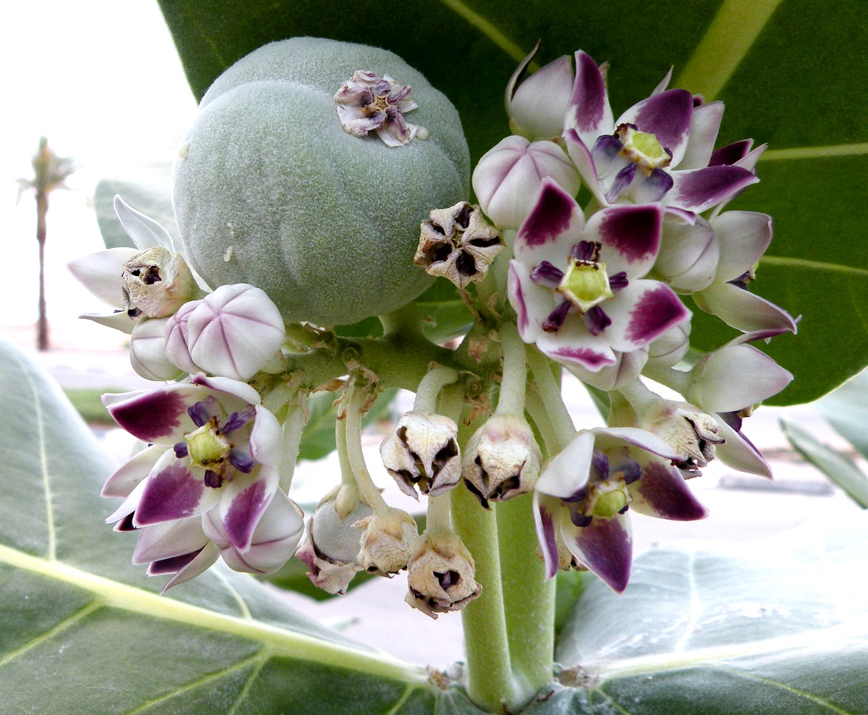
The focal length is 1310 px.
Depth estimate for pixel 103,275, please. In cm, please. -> 27.3 cm
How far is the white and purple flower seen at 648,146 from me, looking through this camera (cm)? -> 25.4 cm
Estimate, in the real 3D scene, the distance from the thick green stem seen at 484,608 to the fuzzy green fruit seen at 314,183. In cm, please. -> 11.8 cm
